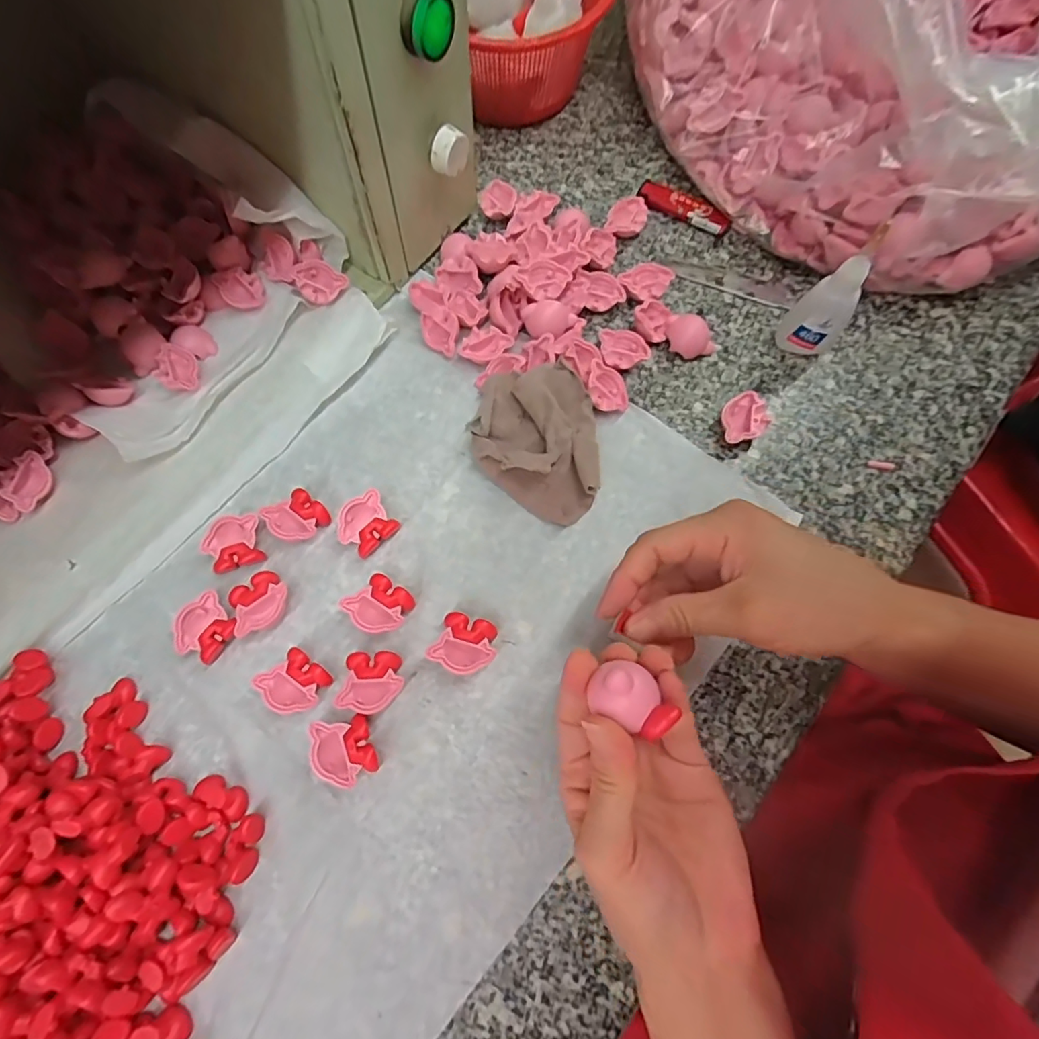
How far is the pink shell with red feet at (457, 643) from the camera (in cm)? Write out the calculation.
Edge pixels: (483, 618), (453, 674)
Actual size ≈ 3.7 cm
Size in pixels = sqrt((483 - 453)^2 + (674 - 618)^2) = 64 px
Focal length ≈ 520 px
Distance from the camera = focal length * actual size / size in pixels = 520 * 3.7 / 64 = 30.1 cm
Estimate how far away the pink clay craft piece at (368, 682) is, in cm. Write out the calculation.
Edge pixels: (343, 685), (403, 684)
Actual size ≈ 3.5 cm
Size in pixels = sqrt((403 - 343)^2 + (685 - 684)^2) = 60 px
Distance from the camera = focal length * actual size / size in pixels = 520 * 3.5 / 60 = 30.3 cm
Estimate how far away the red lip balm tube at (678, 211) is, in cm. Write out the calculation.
Edge pixels: (639, 188), (730, 227)
Actual size ≈ 7.6 cm
Size in pixels = sqrt((730 - 639)^2 + (227 - 188)^2) = 99 px
Distance from the camera = focal length * actual size / size in pixels = 520 * 7.6 / 99 = 39.9 cm
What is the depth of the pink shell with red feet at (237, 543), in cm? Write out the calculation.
Edge pixels: (200, 548), (256, 536)
Actual size ≈ 3.6 cm
Size in pixels = sqrt((256 - 200)^2 + (548 - 536)^2) = 57 px
Distance from the camera = focal length * actual size / size in pixels = 520 * 3.6 / 57 = 32.8 cm
